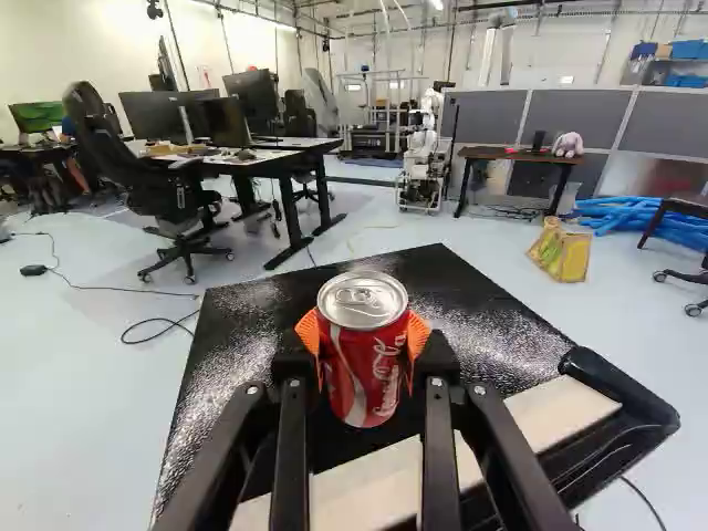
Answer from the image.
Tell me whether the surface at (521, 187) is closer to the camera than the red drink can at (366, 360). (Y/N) N
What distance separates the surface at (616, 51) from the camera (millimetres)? 5315 mm
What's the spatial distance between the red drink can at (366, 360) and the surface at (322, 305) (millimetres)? 40 mm
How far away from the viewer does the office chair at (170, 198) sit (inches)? 65.2 in
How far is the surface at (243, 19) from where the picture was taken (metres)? 5.250 m
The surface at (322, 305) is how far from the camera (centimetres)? 15.3 cm
